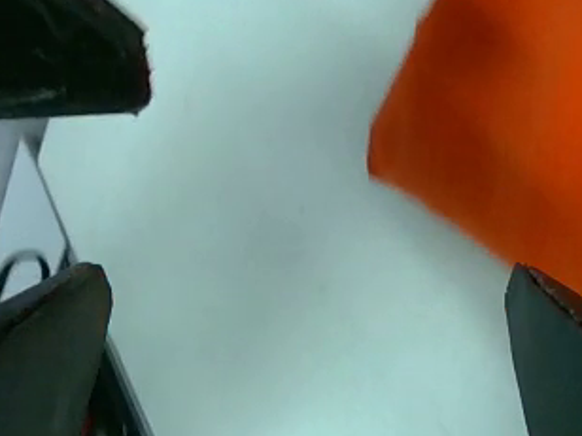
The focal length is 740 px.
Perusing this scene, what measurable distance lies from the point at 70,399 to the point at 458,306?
0.708 ft

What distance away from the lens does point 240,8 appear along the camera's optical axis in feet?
1.554

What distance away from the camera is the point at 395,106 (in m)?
0.300

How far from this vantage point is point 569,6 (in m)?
0.245

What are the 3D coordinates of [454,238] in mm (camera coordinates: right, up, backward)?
(72, -9, -320)

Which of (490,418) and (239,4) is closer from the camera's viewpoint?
(490,418)

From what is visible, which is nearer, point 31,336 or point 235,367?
point 31,336

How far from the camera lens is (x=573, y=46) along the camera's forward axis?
0.793 feet

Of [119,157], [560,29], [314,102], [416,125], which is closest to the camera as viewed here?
[560,29]

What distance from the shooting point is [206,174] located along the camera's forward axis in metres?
0.498

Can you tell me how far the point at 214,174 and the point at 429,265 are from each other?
200mm

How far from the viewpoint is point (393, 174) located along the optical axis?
0.298 metres

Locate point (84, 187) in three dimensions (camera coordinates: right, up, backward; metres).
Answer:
(-0.184, 0.027, -0.675)

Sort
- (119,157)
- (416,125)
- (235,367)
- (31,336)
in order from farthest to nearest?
(119,157) → (235,367) → (416,125) → (31,336)

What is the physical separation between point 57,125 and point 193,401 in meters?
0.369

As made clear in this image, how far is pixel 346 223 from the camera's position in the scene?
379mm

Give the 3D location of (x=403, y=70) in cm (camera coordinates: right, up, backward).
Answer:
(4.6, 6.0, -29.8)

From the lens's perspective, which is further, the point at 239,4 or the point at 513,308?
the point at 239,4

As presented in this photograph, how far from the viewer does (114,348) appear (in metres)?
0.599

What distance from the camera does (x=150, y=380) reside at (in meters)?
0.547

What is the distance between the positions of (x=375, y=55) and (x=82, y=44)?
272 mm

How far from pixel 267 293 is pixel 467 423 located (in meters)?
0.158

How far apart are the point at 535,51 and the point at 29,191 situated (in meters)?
0.648
